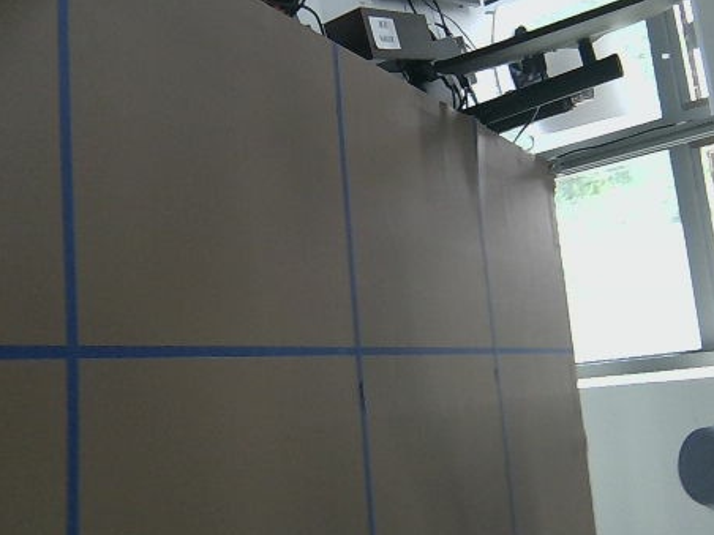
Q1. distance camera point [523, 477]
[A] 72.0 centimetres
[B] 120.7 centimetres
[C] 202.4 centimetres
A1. B

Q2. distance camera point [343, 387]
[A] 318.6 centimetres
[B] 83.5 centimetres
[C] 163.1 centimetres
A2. B

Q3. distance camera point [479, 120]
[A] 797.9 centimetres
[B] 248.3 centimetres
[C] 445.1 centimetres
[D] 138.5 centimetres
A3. D

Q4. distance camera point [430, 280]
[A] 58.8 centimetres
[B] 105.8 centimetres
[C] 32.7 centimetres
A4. B

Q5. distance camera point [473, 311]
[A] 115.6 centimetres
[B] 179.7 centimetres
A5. A

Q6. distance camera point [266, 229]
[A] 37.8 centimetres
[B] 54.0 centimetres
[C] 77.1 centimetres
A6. C

